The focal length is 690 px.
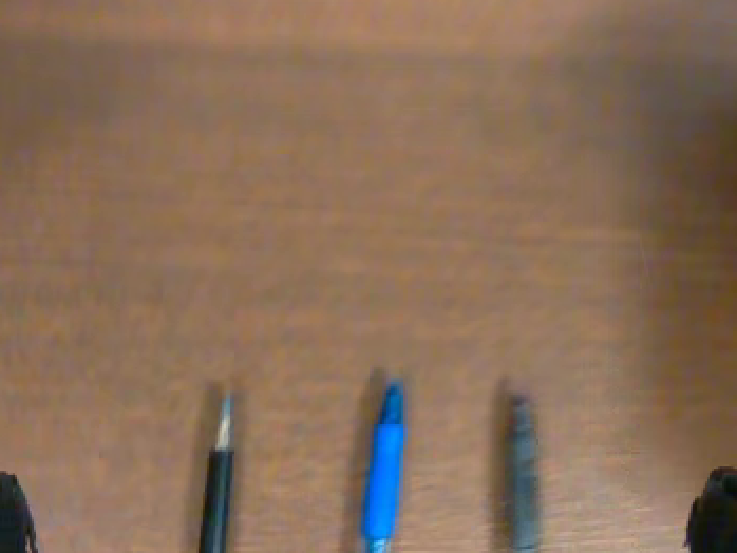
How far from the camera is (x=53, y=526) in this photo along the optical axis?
0.25m

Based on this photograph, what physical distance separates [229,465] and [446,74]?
0.19 metres

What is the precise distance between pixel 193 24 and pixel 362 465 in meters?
0.20

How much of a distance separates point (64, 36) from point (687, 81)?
0.911 feet

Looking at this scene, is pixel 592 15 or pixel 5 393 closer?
pixel 5 393

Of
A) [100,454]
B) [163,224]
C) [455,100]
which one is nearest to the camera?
[100,454]

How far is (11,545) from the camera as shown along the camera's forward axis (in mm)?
93

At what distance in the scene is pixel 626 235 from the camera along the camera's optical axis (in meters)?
0.29

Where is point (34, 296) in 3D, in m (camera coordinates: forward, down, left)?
(0.268, 0.008, 0.130)

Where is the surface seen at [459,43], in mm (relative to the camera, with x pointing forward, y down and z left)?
(306, -105, -41)

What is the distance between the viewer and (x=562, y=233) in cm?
29.0

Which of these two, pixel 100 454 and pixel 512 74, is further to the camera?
pixel 512 74

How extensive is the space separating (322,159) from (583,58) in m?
0.13

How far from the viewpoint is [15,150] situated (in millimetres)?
280

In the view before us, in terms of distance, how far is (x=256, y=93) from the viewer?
293mm

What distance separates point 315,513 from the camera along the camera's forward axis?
258 mm

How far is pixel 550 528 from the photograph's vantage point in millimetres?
264

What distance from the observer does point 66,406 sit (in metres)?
0.26

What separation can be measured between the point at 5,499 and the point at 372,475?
0.18 m

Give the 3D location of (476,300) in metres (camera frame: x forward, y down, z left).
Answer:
(0.281, 0.010, -0.044)

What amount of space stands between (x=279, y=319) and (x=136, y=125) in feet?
0.34

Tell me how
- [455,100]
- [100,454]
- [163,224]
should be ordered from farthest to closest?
[455,100] → [163,224] → [100,454]

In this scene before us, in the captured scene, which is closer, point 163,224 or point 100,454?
point 100,454
